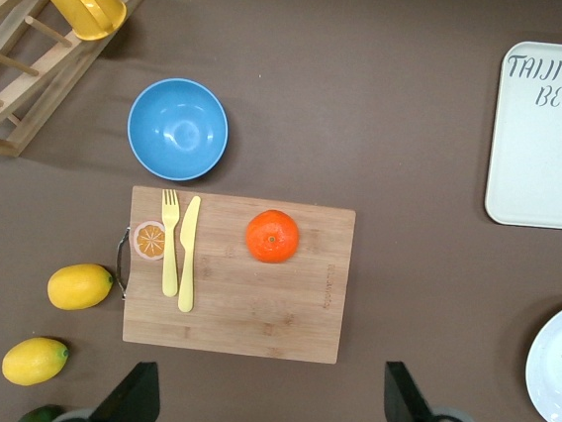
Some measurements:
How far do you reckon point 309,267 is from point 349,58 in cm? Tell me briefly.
I'd say 31.3 cm.
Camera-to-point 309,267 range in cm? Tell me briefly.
It's 57.0 cm away.
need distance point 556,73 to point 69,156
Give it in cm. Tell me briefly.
approx 73.3 cm
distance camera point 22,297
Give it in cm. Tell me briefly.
It's roughly 59.9 cm from the lens.
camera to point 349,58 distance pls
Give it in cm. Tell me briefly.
Close to 56.4 cm.
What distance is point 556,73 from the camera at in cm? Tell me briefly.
I'd say 55.3 cm.
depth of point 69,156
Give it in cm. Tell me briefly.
Approximately 58.6 cm.
